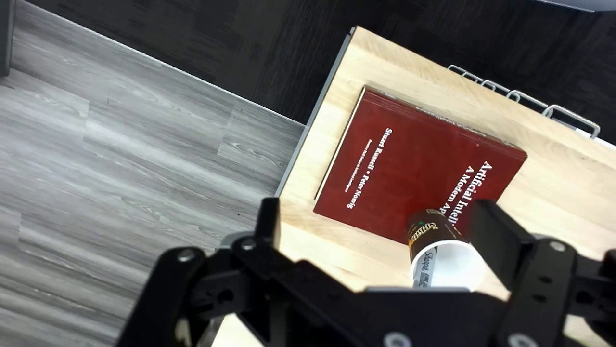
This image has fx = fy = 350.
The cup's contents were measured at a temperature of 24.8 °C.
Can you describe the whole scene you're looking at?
I'm looking down at a light wooden surface with a dark red book titled 'Artificial Intelligence' lying on it, and a dark brown cup with a white interior near my gripper. Grey wood-look flooring is visible to the left, with a dark floor area at the top. Black gripper fingers show along the bottom of the view.
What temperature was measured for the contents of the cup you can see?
The cup's contents were measured at 24.8 °C.
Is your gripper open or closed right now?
My gripper is open.
Distance from camera: which is greater, point (525, 61) or the book at (414, 158)?
The more distant is point (525, 61).
